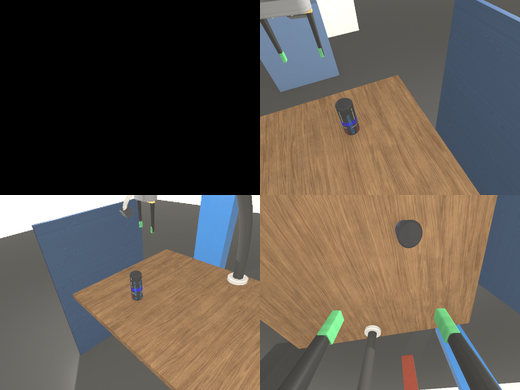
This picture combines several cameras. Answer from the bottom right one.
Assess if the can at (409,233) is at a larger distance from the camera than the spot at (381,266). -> Nope
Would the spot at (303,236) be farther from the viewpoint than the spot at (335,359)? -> Nope
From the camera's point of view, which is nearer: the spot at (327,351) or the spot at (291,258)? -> spot at (291,258)
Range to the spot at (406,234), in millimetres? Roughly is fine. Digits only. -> 224
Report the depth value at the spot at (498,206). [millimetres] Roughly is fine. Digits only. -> 548
